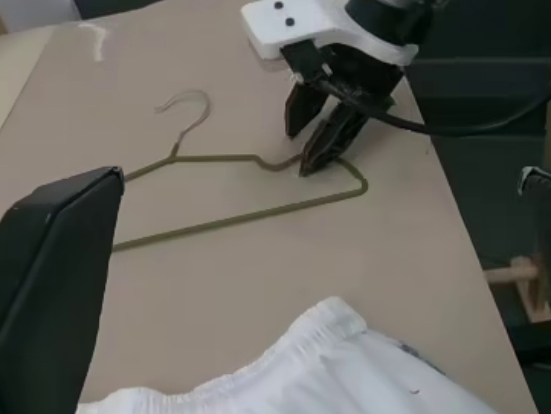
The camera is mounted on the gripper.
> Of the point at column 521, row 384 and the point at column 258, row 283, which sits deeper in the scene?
The point at column 258, row 283 lies farther out.
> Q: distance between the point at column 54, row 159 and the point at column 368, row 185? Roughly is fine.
Around 28 centimeters.
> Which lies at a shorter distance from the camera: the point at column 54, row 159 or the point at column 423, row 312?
The closer one is the point at column 423, row 312.
